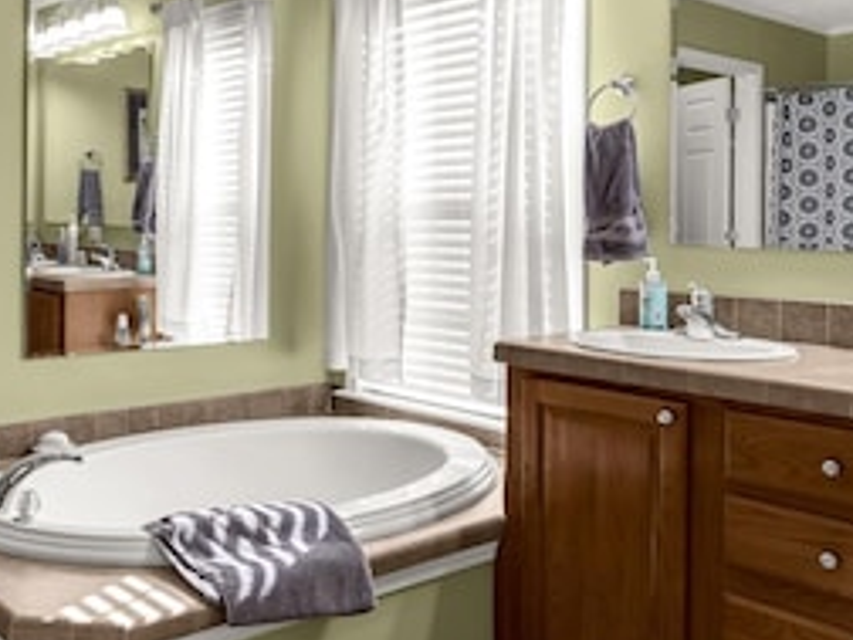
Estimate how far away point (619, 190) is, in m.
2.60
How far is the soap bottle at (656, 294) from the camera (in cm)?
255.7
